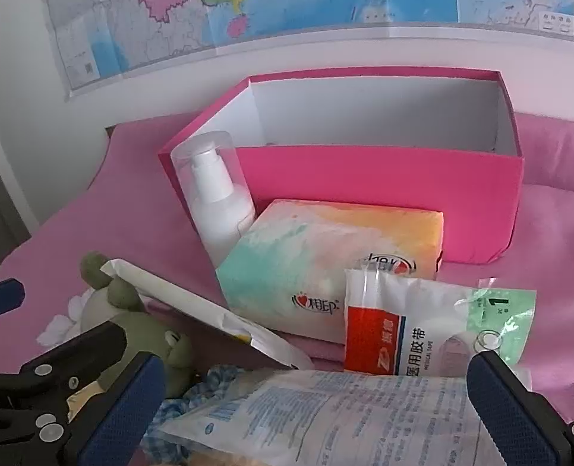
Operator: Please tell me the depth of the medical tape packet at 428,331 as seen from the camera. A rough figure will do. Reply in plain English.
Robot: The range from the camera to the medical tape packet at 428,331 is 157 mm.
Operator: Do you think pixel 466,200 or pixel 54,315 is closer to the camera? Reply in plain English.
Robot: Checking pixel 466,200 against pixel 54,315, the one with less depth is pixel 466,200.
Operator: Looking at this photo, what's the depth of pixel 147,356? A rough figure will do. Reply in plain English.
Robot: The camera's distance to pixel 147,356 comes out to 97 mm.
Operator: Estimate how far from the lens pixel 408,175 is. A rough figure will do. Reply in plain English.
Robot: Pixel 408,175 sits 222 mm from the camera.
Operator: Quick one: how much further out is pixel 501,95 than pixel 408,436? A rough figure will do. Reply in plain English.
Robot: How much farther pixel 501,95 is than pixel 408,436 from the camera: 174 mm.
